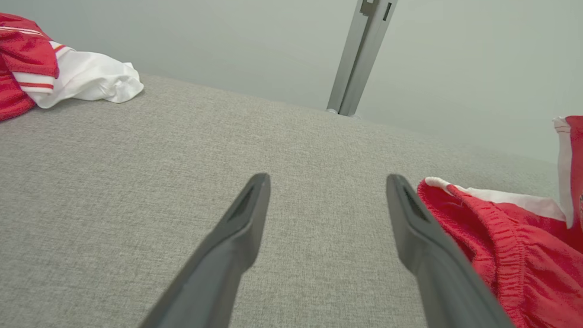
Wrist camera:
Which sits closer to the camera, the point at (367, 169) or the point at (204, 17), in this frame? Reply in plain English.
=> Closer: the point at (367, 169)
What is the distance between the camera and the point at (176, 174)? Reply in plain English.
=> Depth: 238mm.
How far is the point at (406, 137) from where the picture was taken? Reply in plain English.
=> 394mm.
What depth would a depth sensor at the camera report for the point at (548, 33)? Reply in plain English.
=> 589mm, roughly.
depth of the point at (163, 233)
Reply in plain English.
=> Estimated at 194mm.
